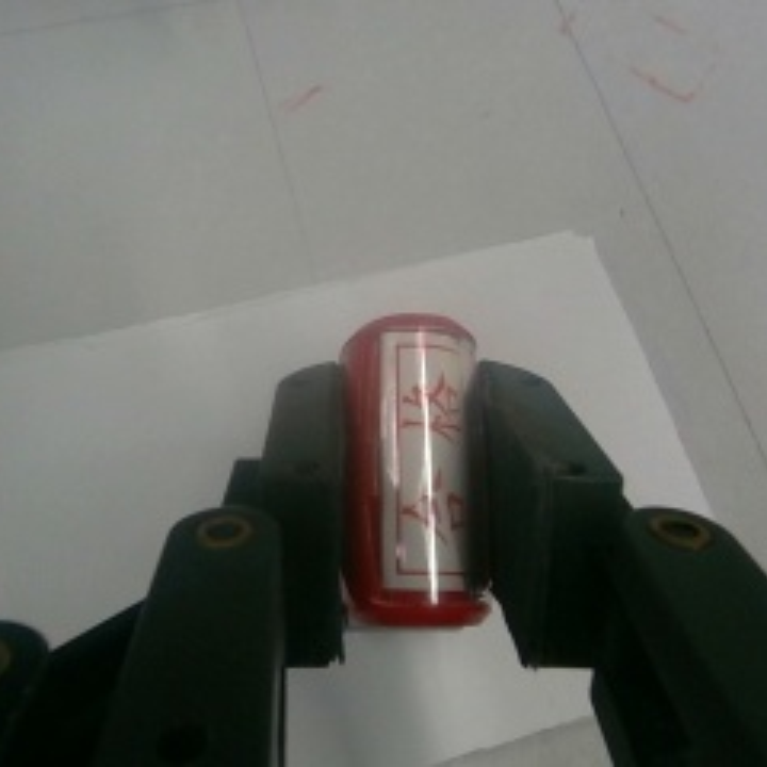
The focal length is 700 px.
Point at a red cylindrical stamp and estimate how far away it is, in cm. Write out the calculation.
Location: (407, 359)
Endpoints: (403, 314), (418, 624)
Size in the image = sqrt((418 - 403)**2 + (624 - 314)**2) = 310 px
Physical size ~ 4.5 cm
Distance = focal length * physical size / size in the image = 700 * 4.5 / 310 = 10.2 cm
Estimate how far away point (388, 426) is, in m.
0.096
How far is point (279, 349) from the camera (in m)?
0.161
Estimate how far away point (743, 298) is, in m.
0.175
